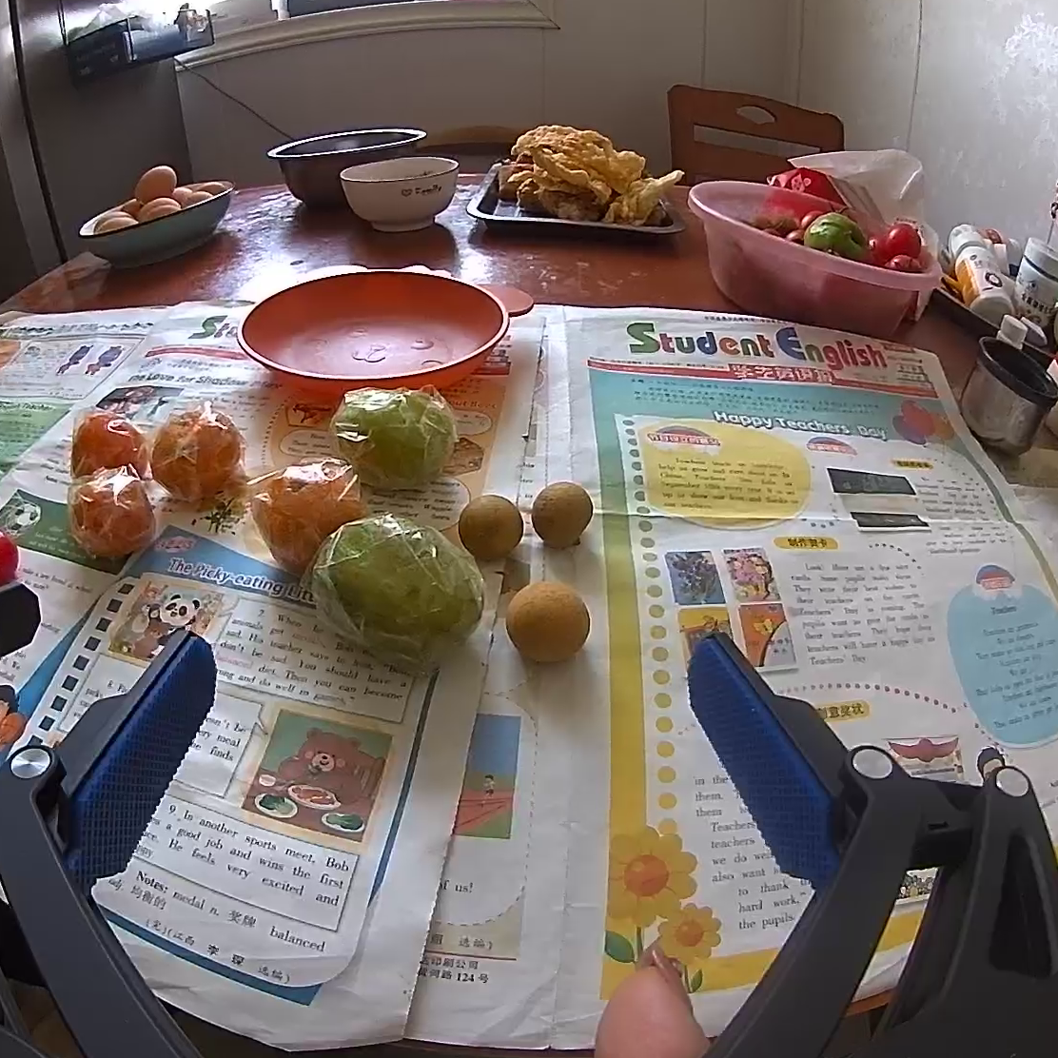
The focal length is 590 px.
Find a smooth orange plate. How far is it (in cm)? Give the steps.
Pixel: (374, 342)
Opposite edges: (244, 350), (507, 315)
Span in the image = sqrt((507 - 244)^2 + (350 - 315)^2) = 265 px
True span: about 15.0 cm
Depth = focal length * true span / span in the image = 590 * 15.0 / 265 = 33.4 cm
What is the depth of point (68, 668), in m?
0.179
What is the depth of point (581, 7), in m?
0.978
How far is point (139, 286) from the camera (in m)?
0.477
